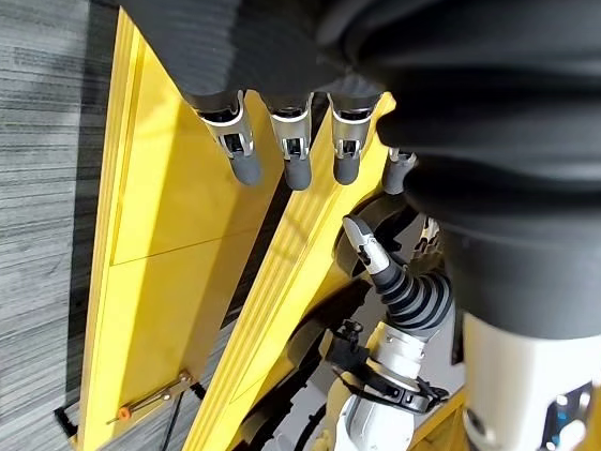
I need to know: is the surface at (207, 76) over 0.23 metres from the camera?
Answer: No.
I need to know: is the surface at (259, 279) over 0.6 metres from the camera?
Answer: No.
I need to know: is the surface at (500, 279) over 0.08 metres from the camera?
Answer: No.
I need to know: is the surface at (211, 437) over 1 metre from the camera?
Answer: No.
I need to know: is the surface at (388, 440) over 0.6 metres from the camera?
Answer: No.
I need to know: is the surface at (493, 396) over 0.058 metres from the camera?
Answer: Yes.
